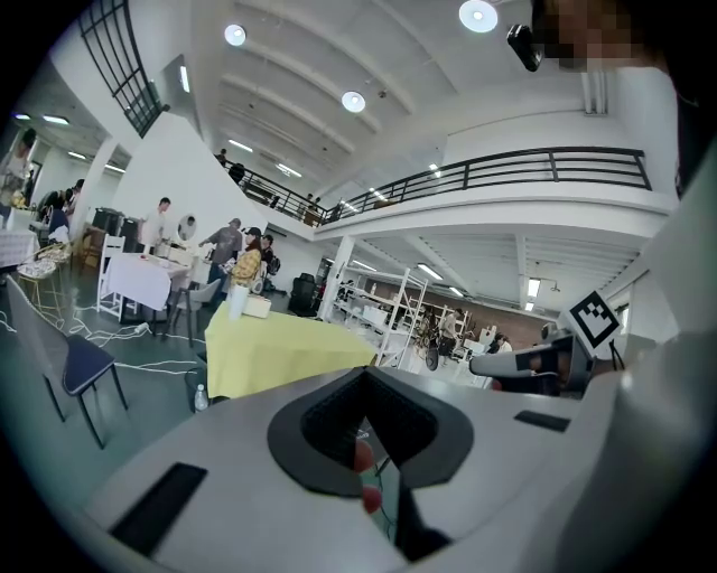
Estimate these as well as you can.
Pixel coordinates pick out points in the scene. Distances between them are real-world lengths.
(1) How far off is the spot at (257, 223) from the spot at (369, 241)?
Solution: Estimated: 309.2 cm.
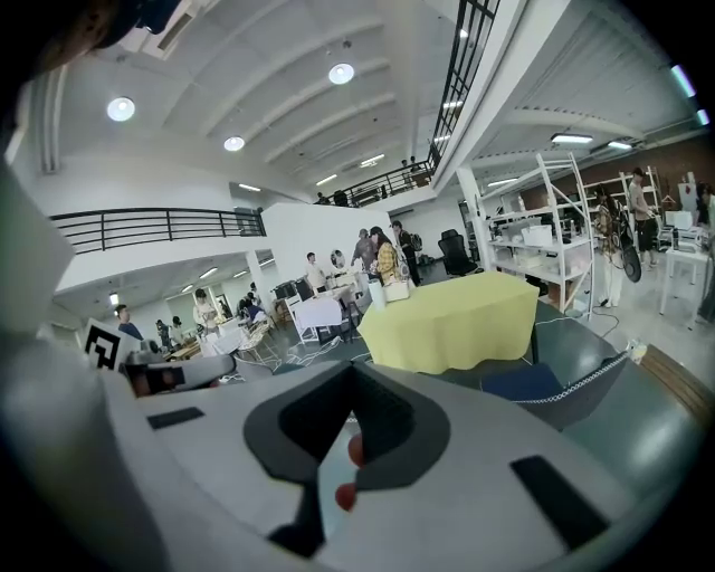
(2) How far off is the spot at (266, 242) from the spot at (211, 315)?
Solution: Estimated: 356.1 cm.
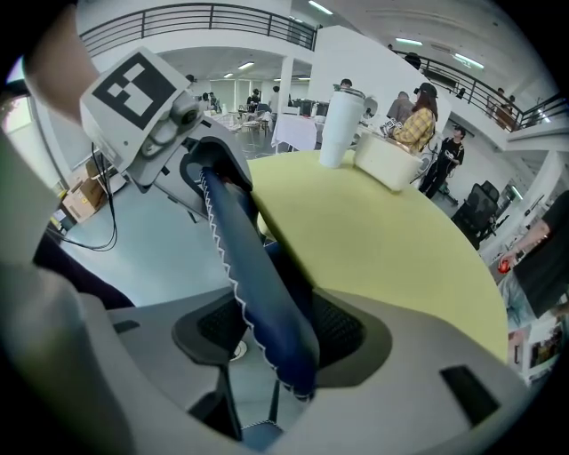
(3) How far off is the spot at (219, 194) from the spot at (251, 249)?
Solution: Estimated: 7.3 cm.
